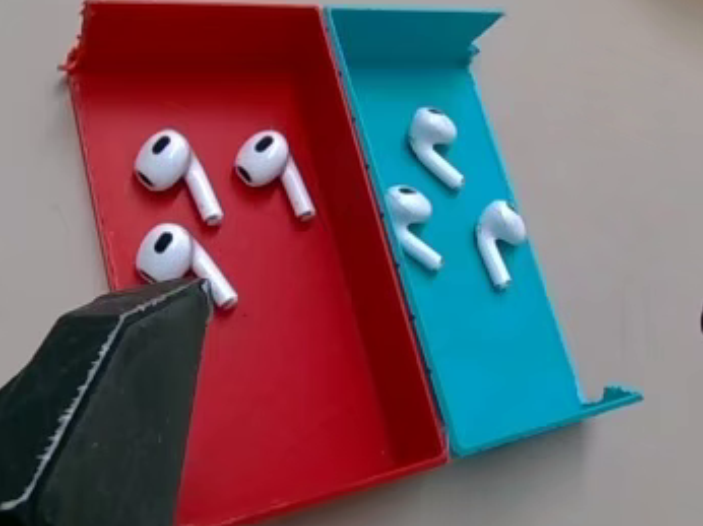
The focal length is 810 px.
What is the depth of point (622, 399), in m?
0.253
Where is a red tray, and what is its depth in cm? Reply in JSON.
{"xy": [315, 407], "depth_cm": 23.7}
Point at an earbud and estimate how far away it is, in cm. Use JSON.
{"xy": [165, 161], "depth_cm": 23.5}
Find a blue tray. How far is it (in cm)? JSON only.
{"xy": [504, 380], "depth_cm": 26.6}
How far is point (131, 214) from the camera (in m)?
0.236
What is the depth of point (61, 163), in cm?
23.6
